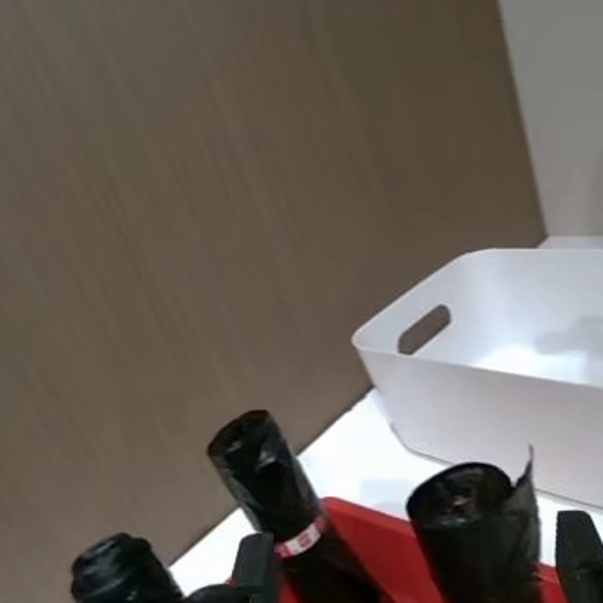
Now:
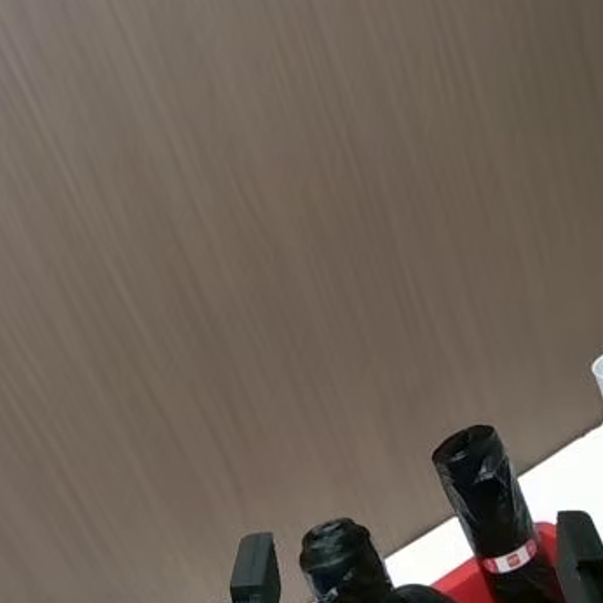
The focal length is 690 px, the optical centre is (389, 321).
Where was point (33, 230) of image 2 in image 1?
out of view
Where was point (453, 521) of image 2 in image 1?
[237, 514]
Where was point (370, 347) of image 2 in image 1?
[121, 347]
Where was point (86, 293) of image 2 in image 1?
out of view
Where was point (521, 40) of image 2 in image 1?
[249, 17]
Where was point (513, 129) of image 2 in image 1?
[249, 108]
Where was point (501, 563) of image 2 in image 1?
[292, 546]
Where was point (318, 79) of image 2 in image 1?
[23, 51]
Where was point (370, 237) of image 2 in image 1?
[107, 228]
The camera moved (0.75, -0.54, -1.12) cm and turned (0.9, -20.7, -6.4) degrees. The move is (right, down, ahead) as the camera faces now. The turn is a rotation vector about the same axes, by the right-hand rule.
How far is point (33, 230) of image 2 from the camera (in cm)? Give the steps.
Same point in image 1: out of view, so can't triangulate
Estimated depth ≈ 46.6 cm
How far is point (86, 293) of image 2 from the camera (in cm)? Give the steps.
Same point in image 1: out of view, so can't triangulate
Estimated depth ≈ 48.5 cm
